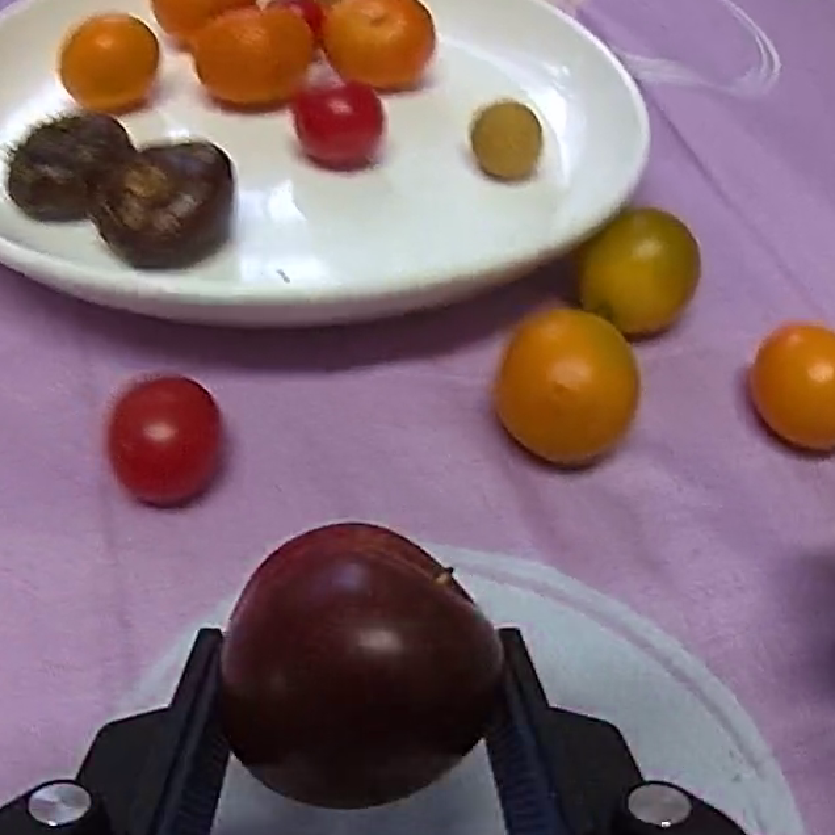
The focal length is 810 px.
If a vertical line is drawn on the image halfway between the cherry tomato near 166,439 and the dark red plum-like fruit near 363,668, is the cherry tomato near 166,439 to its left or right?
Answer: Left.
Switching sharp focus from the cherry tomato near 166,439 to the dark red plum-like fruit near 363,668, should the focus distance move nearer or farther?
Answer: Nearer.
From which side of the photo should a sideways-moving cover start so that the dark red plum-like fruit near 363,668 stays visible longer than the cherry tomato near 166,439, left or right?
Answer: Left.
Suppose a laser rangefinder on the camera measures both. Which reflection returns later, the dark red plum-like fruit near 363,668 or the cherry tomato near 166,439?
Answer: The cherry tomato.
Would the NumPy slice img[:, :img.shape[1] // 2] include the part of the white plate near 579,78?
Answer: No.
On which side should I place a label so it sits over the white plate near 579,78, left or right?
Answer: Right.
